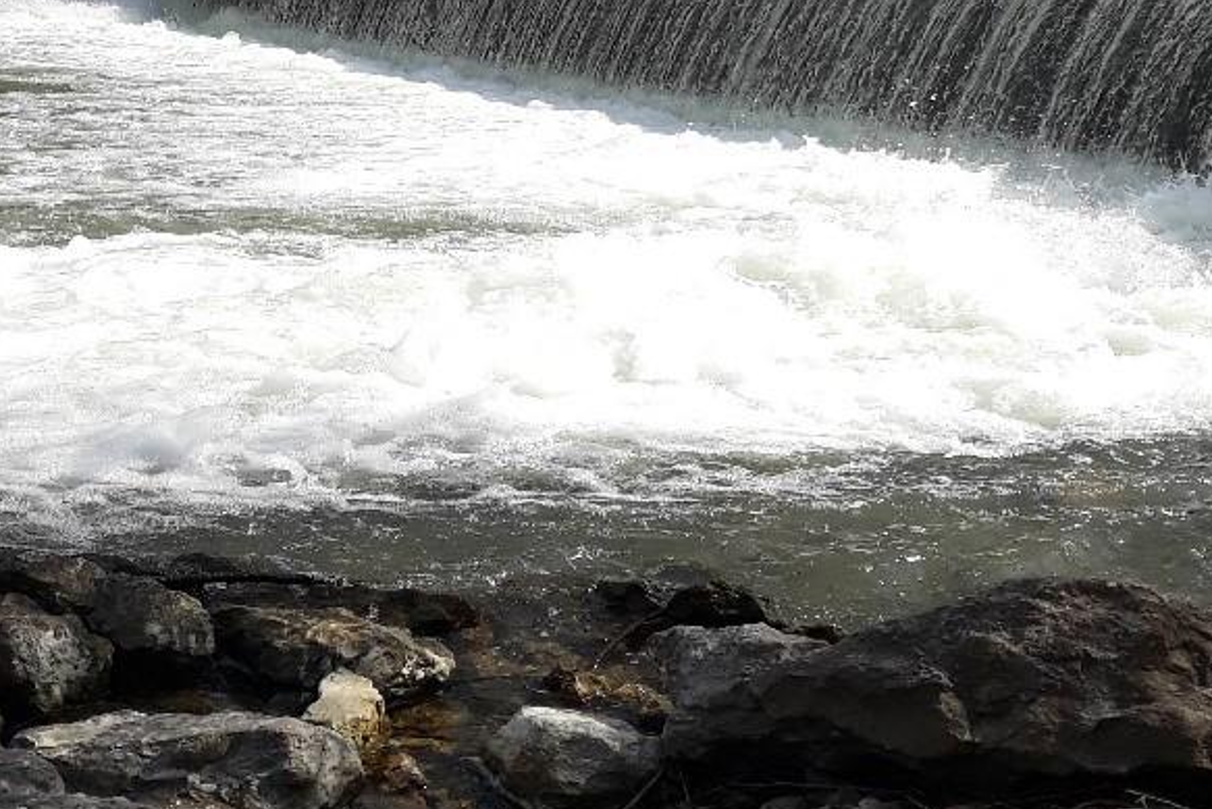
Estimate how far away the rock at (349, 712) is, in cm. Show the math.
Edges: (317, 688), (386, 730)
Physical size ≈ 17.1 cm
Apparent size = √((386 − 317)² + (730 − 688)²) = 81 px
Focal length ≈ 1840 px
Distance = focal length × physical size ÷ apparent size = 1840 × 17.1 ÷ 81 = 388.4 cm
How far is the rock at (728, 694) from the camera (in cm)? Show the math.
Edges: (649, 647), (828, 647)
Physical size ≈ 35.2 cm
Apparent size = 828 − 649 = 179 px
Distance = focal length × physical size ÷ apparent size = 1840 × 35.2 ÷ 179 = 361.8 cm
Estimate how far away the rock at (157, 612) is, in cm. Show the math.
Edges: (85, 611), (214, 633)
Physical size ≈ 30.0 cm
Apparent size = √((214 − 85)² + (633 − 611)²) = 131 px
Distance = focal length × physical size ÷ apparent size = 1840 × 30.0 ÷ 131 = 421.4 cm
